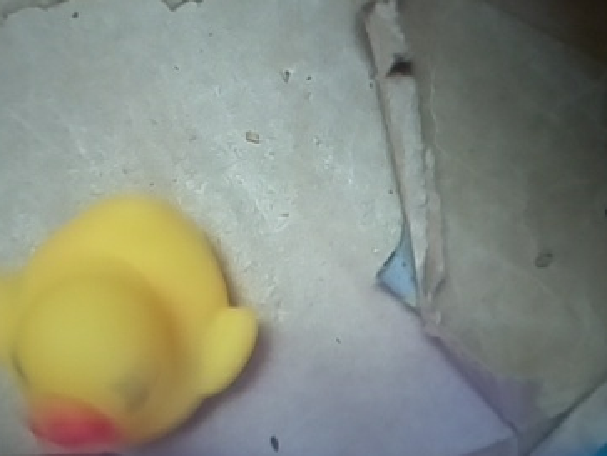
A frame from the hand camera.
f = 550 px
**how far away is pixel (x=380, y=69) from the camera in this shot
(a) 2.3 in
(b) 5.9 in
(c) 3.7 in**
(c) 3.7 in

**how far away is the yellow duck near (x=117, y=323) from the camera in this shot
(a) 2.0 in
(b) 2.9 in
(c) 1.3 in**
(b) 2.9 in

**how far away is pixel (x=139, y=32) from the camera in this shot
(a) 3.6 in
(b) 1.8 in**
(a) 3.6 in

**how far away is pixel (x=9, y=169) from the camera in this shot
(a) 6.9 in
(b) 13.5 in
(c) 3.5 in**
(c) 3.5 in

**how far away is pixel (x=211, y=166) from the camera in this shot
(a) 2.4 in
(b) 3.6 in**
(b) 3.6 in

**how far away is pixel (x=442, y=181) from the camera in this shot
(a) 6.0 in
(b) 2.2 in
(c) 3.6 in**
(c) 3.6 in

